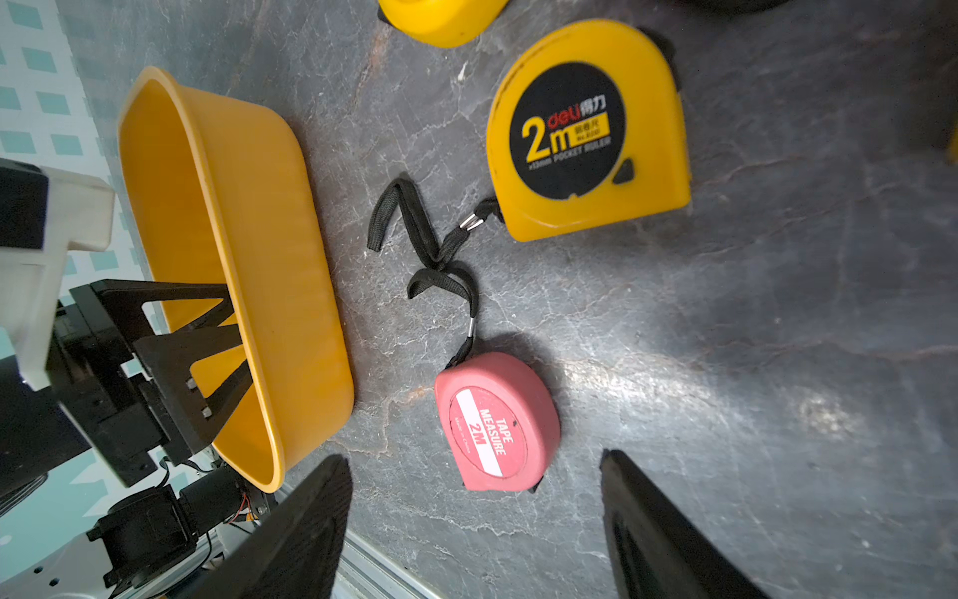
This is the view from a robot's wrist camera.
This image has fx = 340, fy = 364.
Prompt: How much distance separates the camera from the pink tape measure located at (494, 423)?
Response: 0.152 m.

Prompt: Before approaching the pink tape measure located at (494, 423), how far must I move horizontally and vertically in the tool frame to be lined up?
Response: 0.009 m to the right, 0.031 m down.

